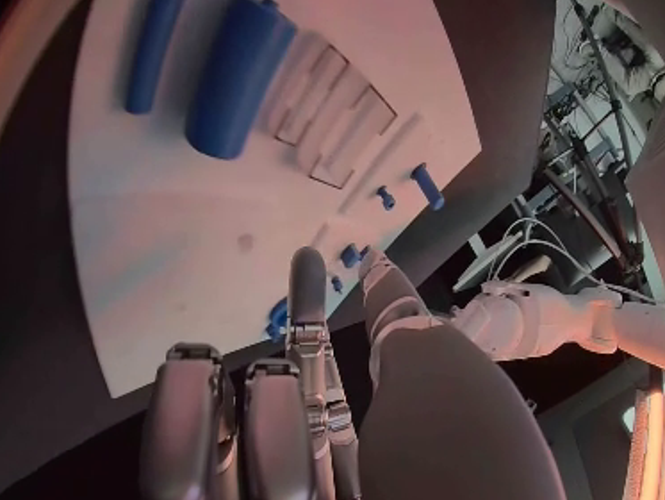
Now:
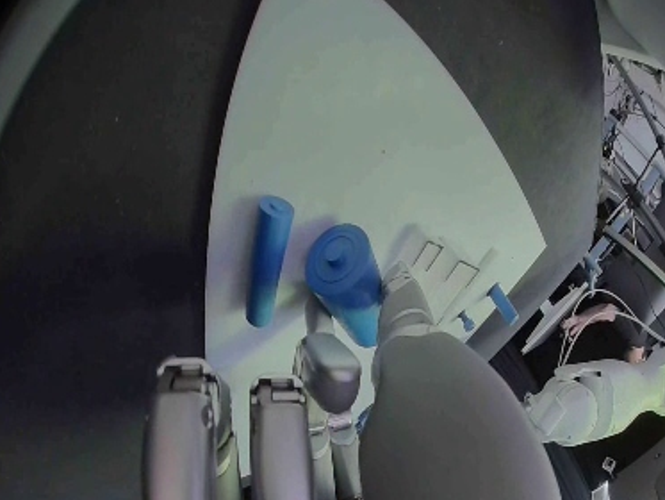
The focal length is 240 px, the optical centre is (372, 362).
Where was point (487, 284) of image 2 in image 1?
[412, 161]
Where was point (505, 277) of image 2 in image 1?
[433, 162]
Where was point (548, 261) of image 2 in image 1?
[482, 176]
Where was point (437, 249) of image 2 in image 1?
[343, 62]
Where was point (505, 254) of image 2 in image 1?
[434, 132]
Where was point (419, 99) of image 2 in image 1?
out of view
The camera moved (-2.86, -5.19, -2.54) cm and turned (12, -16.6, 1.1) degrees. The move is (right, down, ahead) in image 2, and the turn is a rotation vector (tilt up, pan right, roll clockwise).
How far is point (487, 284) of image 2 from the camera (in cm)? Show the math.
Same point in image 1: (412, 161)
Lens distortion: too large to triangulate
Depth ≈ 24.9 cm
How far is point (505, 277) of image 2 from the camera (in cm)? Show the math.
Same point in image 1: (433, 162)
Lens distortion: too large to triangulate
Depth ≈ 27.8 cm
